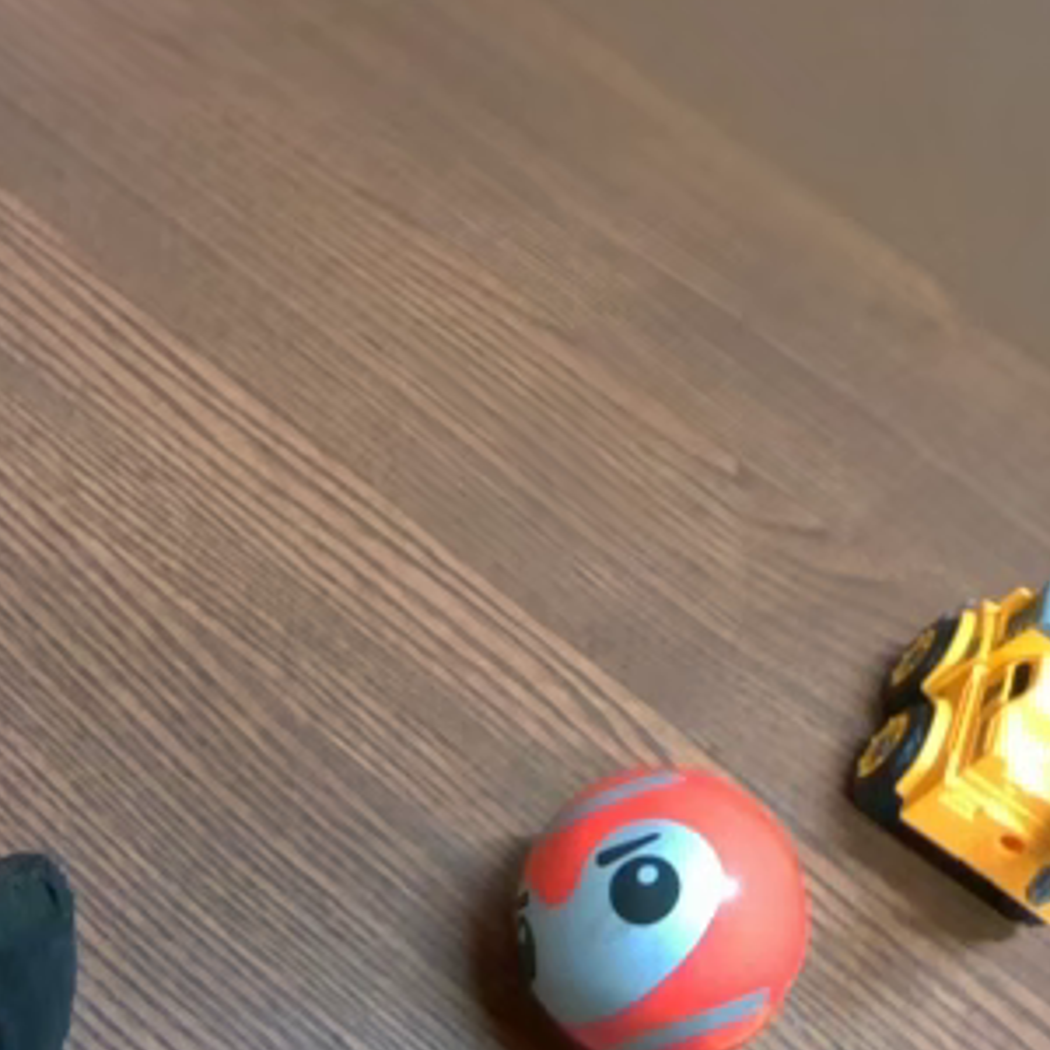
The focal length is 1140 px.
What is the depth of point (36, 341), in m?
0.30
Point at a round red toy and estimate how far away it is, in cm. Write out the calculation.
Location: (666, 901)
Edges: (519, 920), (806, 920)
Size in the image = 806 - 519 = 287 px
Real size ≈ 5.6 cm
Distance from the camera = focal length * real size / size in the image = 1140 * 5.6 / 287 = 22.2 cm
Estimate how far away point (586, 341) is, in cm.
41.6
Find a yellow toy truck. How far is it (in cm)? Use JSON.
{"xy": [1030, 754], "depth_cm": 28.0}
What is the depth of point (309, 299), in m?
0.36
